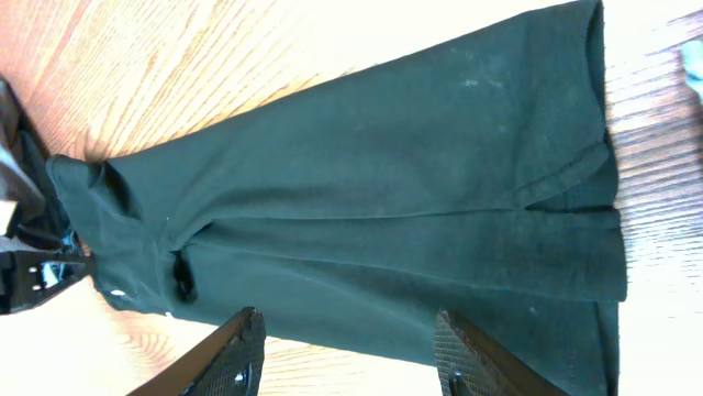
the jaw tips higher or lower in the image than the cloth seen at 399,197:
lower
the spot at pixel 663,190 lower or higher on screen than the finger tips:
higher
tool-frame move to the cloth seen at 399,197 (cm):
right by 3.2, down by 2.5, forward by 13.8
